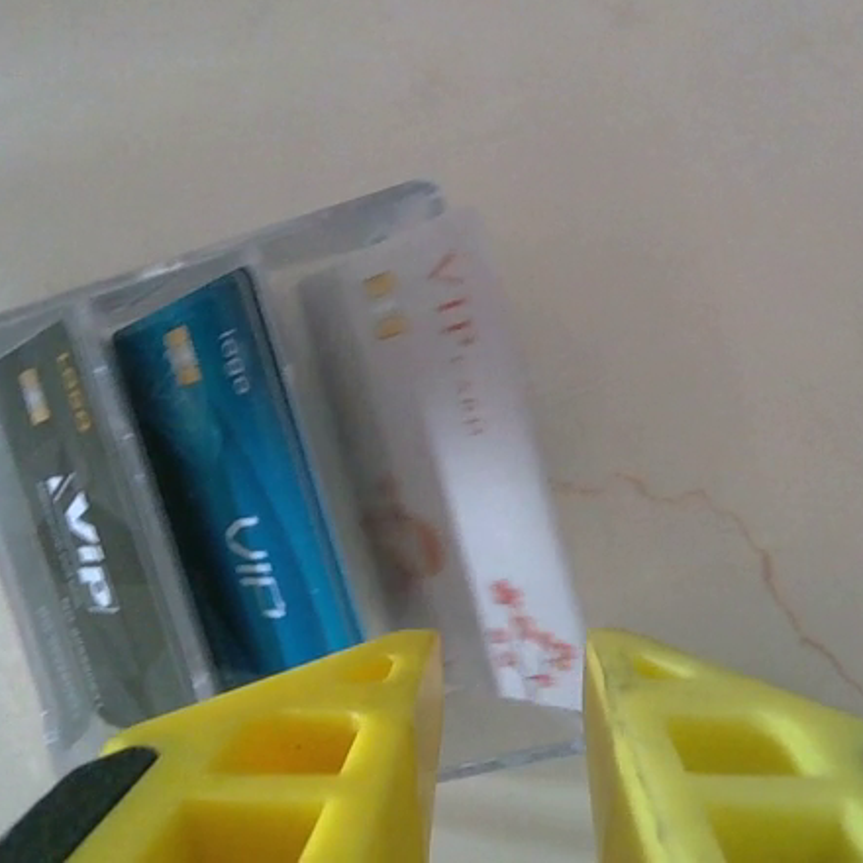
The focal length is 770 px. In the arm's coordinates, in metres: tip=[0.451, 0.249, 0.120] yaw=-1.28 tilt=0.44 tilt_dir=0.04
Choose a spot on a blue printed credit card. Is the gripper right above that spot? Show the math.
Blue printed credit card: pixel (230, 471)
Spot straight below the gripper: (485, 571)
Error right in the picture ~ -0.047 m
Error up in the picture ~ 0.016 m
Picture right, in the arm's axes = (cos(yaw), sin(yaw)) = (cos(-1.28), sin(-1.28)) = (0.287, -0.958)
Picture up, in the arm's axes = (-sin(yaw), cos(yaw)) = (0.958, 0.287)
Move = error right * picture right + error up * picture up = -0.047 * (0.287, -0.958) + 0.016 * (0.958, 0.287) = (0.002, 0.050) m
Target = tip + move = (0.451, 0.249) + (0.002, 0.050) = (0.453, 0.299) m
Length of the move = sqrt(0.002**2 + 0.050**2) = 0.050 m
Lined up (within 0.02 m)? 0.050 >= 0.02, so no
